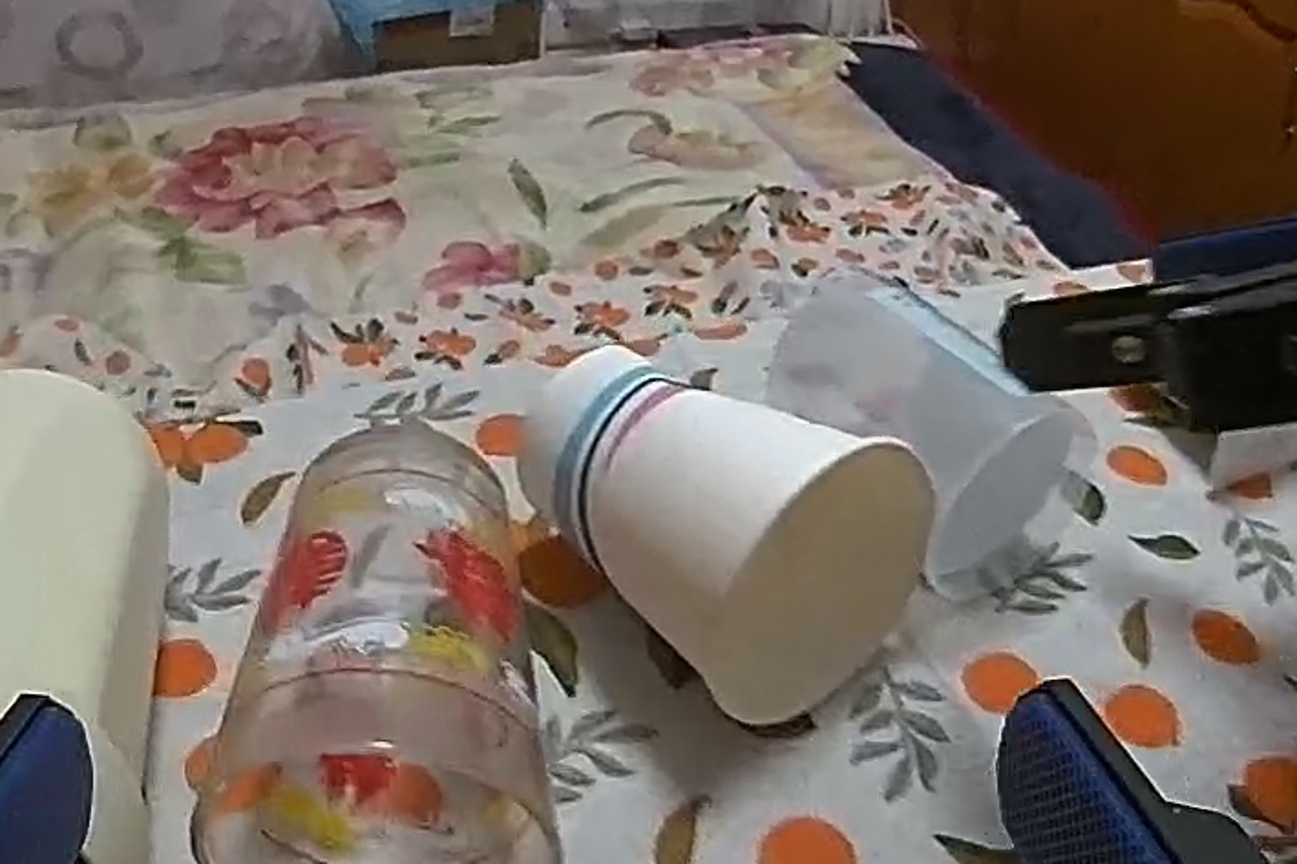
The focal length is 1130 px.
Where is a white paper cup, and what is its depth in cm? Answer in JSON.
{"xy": [764, 537], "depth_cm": 21.5}
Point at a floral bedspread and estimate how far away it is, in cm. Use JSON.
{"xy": [347, 200], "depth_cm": 111.6}
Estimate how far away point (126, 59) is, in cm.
193.7
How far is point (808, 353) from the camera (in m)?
0.305
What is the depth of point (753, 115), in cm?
131.0
